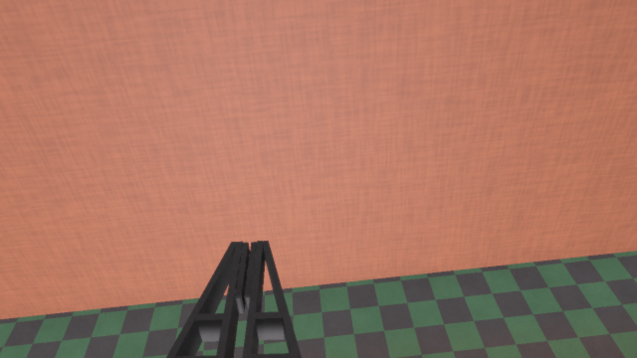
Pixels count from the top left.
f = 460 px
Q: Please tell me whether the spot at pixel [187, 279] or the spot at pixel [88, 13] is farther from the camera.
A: The spot at pixel [187, 279].
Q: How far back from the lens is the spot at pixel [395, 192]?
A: 51.1 centimetres.
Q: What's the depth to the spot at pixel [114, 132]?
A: 43.9 centimetres.
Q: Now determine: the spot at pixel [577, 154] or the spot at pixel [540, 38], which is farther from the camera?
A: The spot at pixel [577, 154].
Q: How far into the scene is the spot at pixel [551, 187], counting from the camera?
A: 52.4 centimetres.
